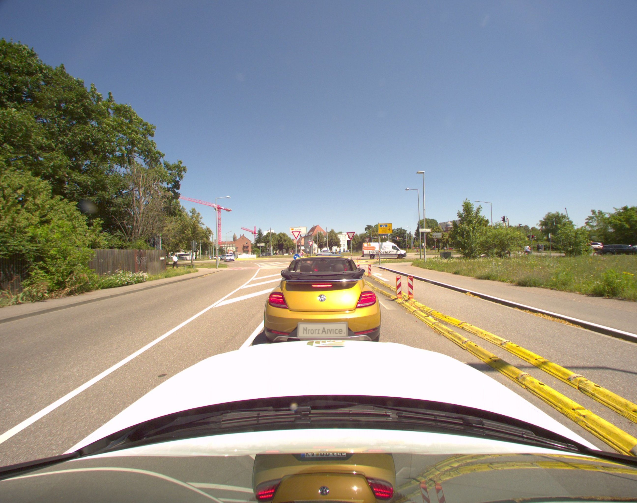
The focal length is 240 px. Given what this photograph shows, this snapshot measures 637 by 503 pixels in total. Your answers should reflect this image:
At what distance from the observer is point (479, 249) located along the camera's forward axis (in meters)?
23.5

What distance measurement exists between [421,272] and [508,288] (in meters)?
6.57

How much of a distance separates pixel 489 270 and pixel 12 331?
50.8ft

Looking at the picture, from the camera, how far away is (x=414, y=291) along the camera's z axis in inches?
346

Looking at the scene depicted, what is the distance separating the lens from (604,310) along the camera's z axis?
5.12 meters

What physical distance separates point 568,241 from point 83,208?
134 feet

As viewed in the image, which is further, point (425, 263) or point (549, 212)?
point (549, 212)

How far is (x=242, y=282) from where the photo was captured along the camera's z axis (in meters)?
13.2

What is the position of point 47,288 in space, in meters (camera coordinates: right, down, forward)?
(-9.97, 1.37, 8.63)

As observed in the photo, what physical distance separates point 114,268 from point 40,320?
326 inches

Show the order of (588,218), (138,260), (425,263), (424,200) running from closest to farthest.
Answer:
(138,260) → (425,263) → (424,200) → (588,218)

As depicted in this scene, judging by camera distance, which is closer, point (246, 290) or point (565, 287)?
point (565, 287)

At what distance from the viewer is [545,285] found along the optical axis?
314 inches

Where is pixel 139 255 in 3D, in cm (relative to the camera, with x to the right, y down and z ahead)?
(-1202, 32, 1559)

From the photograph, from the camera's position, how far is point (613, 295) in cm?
619

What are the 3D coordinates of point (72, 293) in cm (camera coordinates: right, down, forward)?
(-1083, 187, 1030)

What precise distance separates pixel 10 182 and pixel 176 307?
11.1 meters

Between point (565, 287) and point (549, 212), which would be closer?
point (565, 287)

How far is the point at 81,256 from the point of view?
34.8 feet

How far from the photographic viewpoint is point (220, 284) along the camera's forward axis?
41.7ft

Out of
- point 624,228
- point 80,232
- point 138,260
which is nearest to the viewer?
point 80,232

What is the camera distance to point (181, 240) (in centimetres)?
3587

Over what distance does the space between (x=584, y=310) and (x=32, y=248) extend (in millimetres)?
17095
